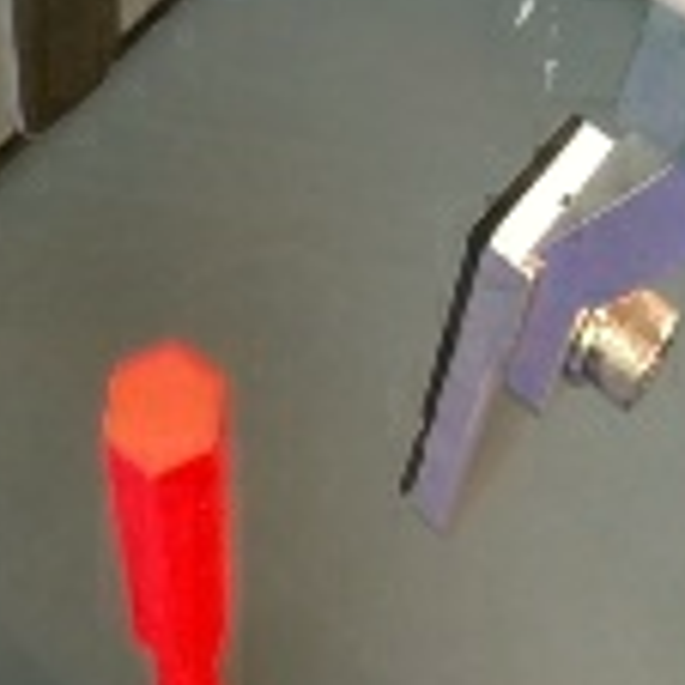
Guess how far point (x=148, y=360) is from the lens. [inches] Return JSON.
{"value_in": 6.7}
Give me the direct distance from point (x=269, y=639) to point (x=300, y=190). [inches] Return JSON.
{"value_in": 5.3}
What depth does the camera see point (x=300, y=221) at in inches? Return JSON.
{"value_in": 13.3}
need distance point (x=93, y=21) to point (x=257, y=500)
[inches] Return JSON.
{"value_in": 5.6}
